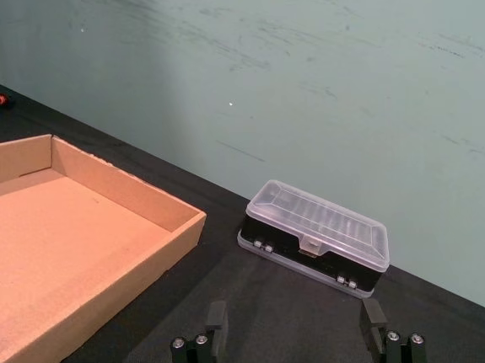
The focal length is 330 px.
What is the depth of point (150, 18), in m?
0.703
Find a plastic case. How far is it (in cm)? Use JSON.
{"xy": [315, 236], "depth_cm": 33.8}
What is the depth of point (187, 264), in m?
0.314
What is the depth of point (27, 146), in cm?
33.7
